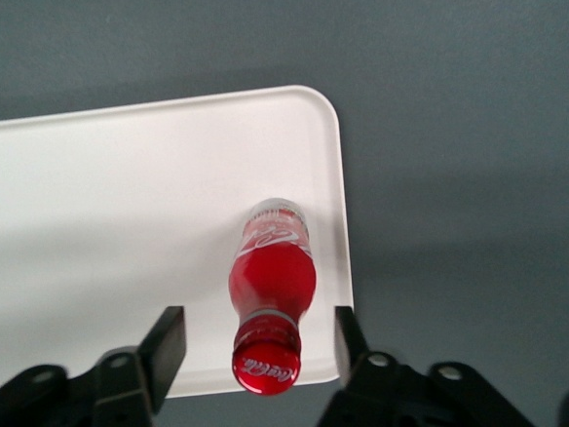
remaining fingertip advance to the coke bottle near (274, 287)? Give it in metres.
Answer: Around 0.041 m.
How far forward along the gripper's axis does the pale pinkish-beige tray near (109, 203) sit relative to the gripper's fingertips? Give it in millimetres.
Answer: Around 170 mm.
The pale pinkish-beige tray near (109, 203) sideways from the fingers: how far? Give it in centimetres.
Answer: Left: 13.6 cm.
